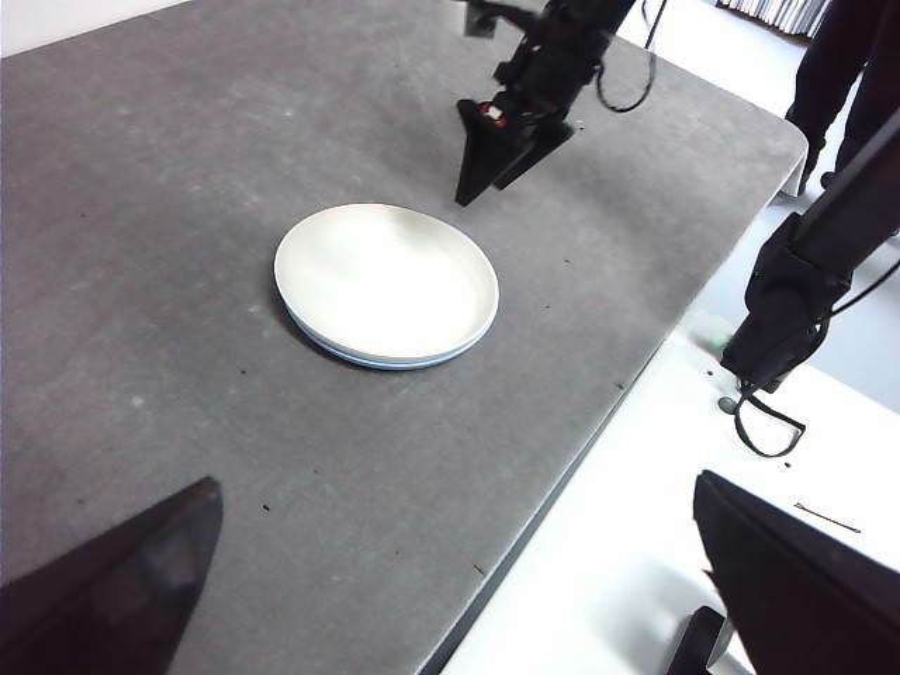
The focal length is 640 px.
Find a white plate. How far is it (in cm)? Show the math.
Location: (386, 284)
Edges: (277, 285), (497, 285)
Span in pixels = 497 - 277 = 220 px
Physical span ~ 20.0 cm
Depth = focal length * physical span / span in pixels = 640 * 20.0 / 220 = 58.2 cm
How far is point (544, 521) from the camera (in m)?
0.491
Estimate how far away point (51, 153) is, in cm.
65.0
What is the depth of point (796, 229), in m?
0.523
